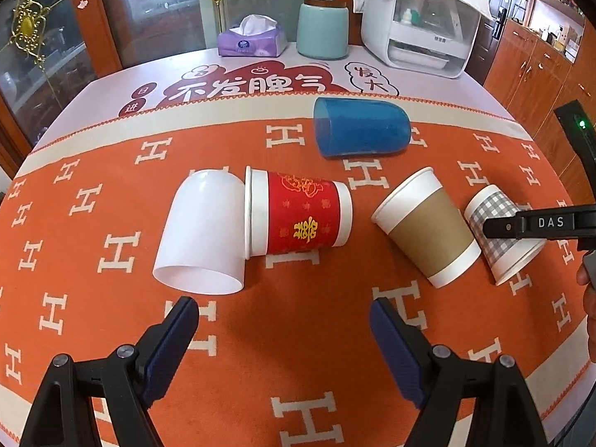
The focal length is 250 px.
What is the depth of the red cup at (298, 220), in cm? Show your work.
True span ≈ 5.5 cm
Edge pixels: (298, 177), (298, 251)
Span in the image = 251 - 177 = 74 px
Depth = focal length × true span / span in the image = 250 × 5.5 / 74 = 18.6 cm
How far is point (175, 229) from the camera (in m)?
0.166
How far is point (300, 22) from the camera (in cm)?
39.5
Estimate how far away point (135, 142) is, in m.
0.304
